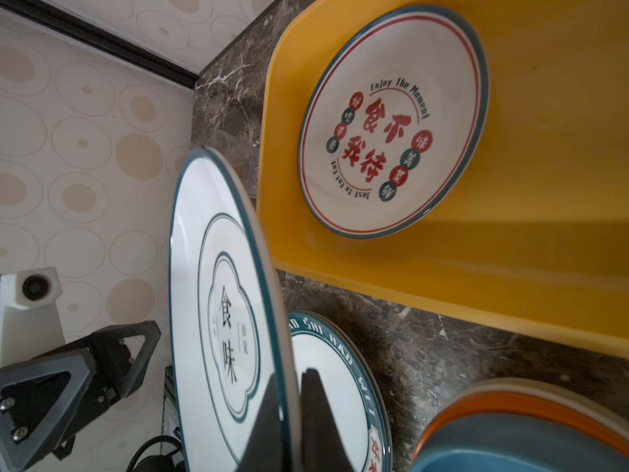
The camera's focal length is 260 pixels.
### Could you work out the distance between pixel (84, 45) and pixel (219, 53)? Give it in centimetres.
28.4

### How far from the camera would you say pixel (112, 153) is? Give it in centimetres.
58.0

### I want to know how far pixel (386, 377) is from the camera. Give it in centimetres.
26.5

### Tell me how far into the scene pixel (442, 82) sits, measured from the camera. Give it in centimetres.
22.1

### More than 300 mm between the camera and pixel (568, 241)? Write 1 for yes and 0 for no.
0

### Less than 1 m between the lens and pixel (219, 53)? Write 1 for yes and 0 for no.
1

